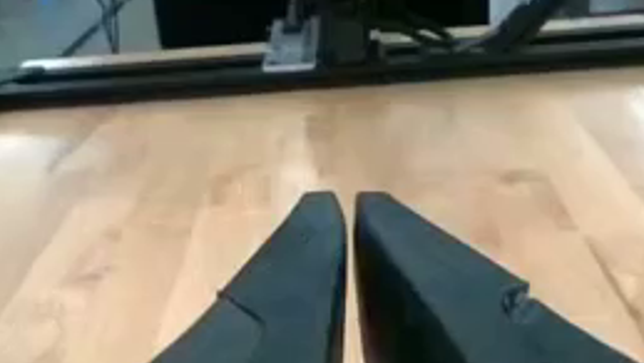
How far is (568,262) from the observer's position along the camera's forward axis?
45.1 centimetres

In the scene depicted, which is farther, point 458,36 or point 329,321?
point 458,36

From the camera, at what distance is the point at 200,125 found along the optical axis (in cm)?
68.9

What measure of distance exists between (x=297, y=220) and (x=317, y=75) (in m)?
0.659

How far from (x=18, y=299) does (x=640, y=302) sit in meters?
0.335

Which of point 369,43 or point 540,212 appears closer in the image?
point 540,212

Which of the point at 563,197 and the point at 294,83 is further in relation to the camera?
the point at 294,83

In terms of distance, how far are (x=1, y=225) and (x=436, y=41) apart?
43.4 centimetres

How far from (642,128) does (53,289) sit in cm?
43.0

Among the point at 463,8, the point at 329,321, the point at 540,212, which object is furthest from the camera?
the point at 463,8

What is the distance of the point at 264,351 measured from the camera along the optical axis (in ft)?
0.218

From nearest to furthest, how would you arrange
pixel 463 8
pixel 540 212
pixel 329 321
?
pixel 329 321, pixel 540 212, pixel 463 8

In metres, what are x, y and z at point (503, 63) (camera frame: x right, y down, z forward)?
(0.165, -0.109, 0.739)

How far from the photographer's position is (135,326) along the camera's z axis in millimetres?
427

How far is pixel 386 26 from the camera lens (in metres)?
0.766

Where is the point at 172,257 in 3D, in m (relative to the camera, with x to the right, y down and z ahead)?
(-0.091, 0.045, 0.490)

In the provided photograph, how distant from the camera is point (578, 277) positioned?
438mm

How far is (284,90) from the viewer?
2.466ft

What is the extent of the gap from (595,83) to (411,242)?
0.661 metres

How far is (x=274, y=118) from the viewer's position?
27.06 inches

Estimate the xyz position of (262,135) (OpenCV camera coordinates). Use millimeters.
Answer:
(-49, -38, 654)

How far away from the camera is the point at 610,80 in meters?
0.702

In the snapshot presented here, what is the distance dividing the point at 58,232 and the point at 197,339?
0.492 m
